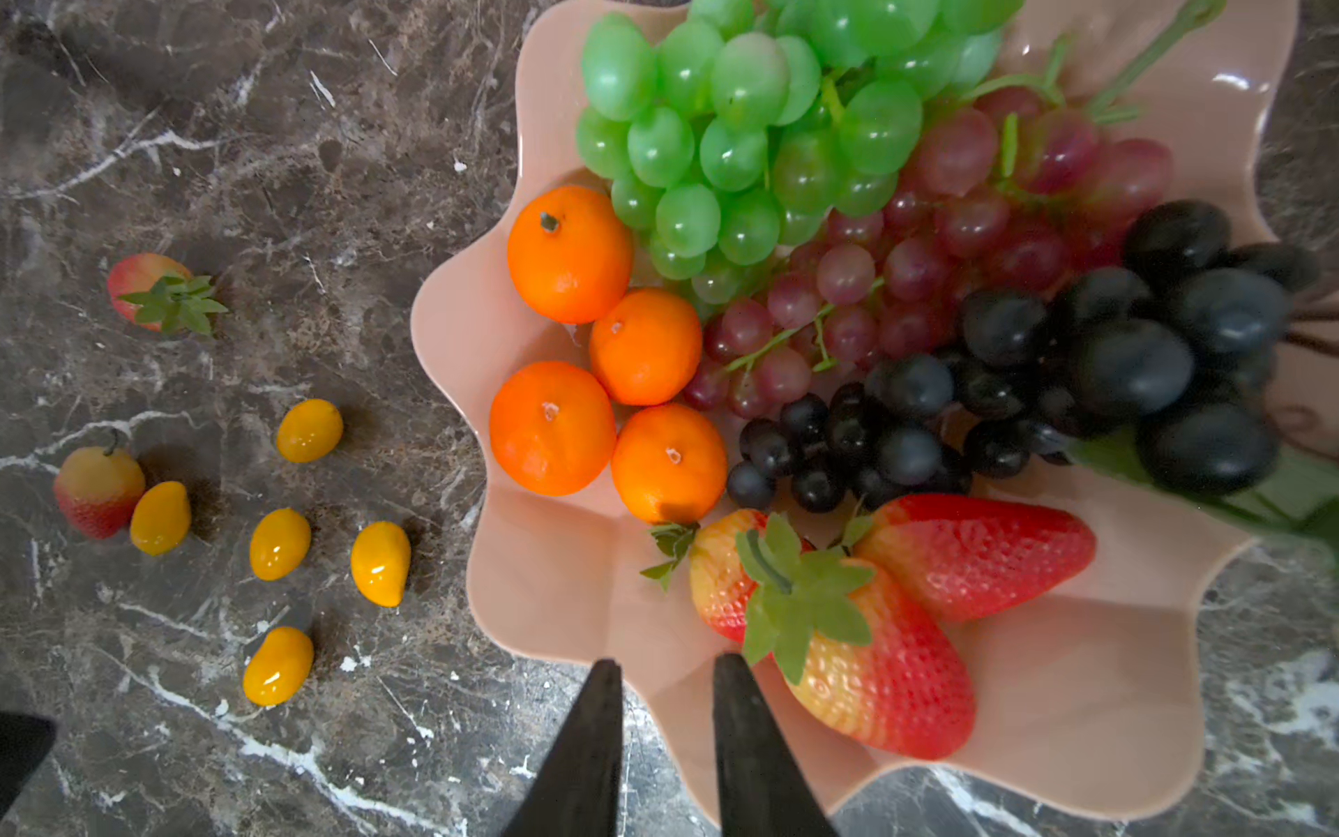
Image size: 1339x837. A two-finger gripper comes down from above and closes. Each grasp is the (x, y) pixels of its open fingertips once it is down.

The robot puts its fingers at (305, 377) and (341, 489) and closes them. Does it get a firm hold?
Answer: Yes

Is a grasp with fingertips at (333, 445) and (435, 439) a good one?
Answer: No

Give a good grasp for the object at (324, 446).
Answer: [[325, 380], [326, 480]]

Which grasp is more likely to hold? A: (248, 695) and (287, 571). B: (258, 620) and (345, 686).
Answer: B

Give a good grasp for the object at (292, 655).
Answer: [[274, 718], [316, 593]]

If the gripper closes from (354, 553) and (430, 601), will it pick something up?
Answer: Yes

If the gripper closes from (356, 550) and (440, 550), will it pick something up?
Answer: Yes

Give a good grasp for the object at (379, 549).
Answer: [[370, 475], [401, 653]]

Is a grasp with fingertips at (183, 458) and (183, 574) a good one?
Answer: Yes

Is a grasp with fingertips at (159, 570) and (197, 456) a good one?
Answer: Yes

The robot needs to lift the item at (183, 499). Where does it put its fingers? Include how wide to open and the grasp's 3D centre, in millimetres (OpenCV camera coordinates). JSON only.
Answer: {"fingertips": [[176, 576], [181, 455]], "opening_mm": 68, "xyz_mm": [-294, 57, 280]}

